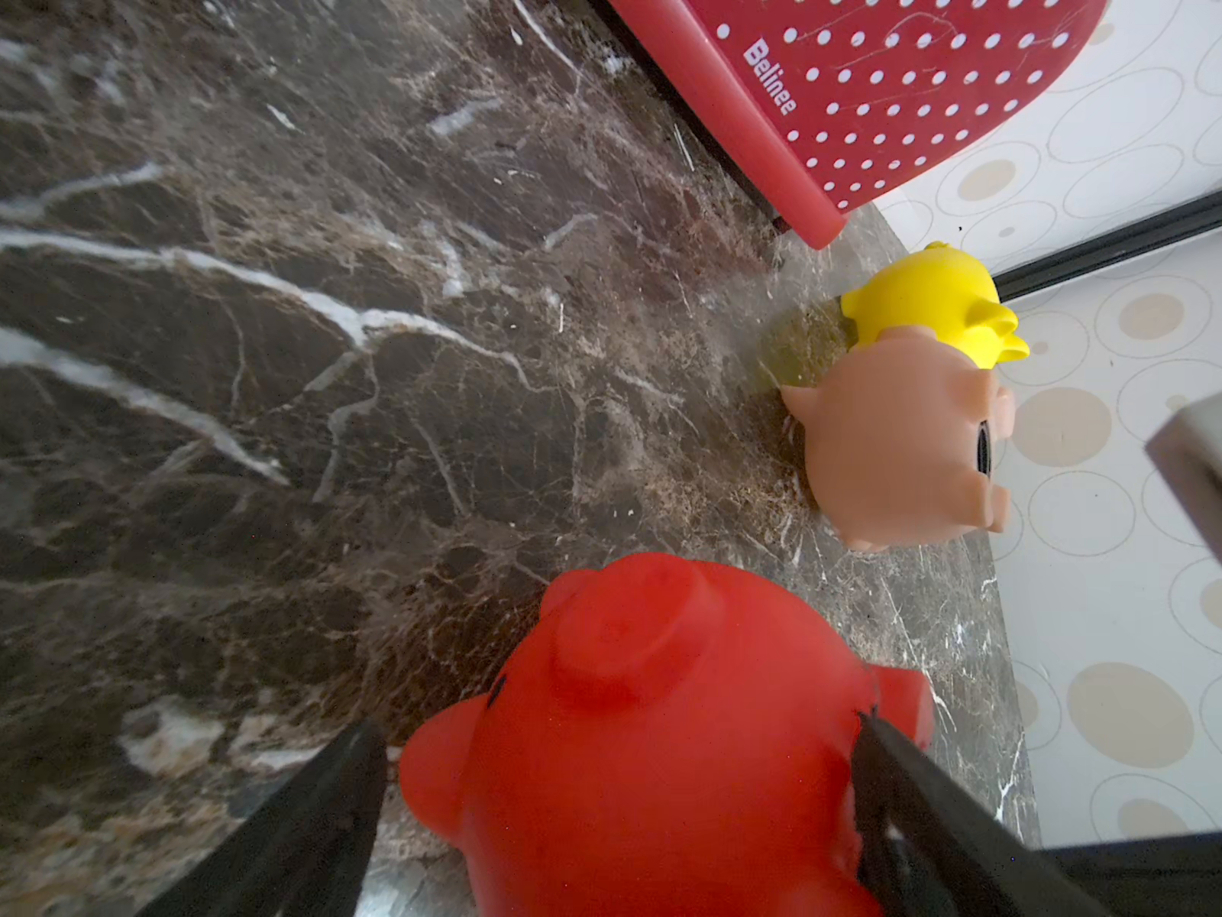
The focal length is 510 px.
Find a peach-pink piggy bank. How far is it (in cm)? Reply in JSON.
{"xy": [904, 415], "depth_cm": 26.8}
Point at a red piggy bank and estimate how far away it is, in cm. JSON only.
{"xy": [639, 785], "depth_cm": 8.6}
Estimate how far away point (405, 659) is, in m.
0.142
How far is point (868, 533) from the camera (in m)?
0.301
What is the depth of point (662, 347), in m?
0.254
